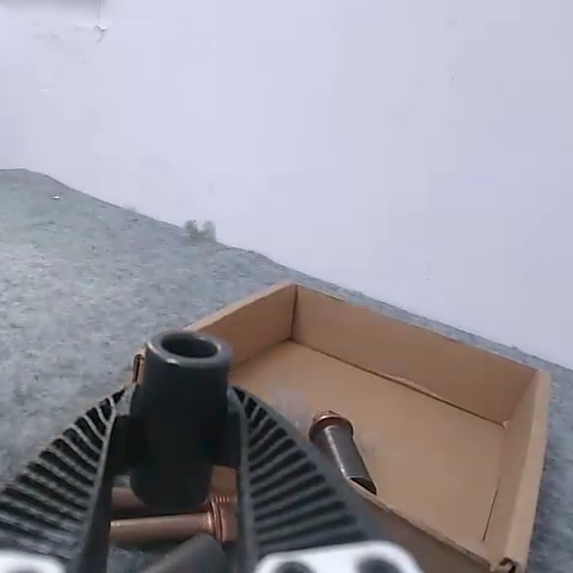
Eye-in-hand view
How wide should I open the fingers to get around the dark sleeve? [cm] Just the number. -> 2.1
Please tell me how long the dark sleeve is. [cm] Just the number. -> 3.8
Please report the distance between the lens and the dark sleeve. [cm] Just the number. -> 10.7
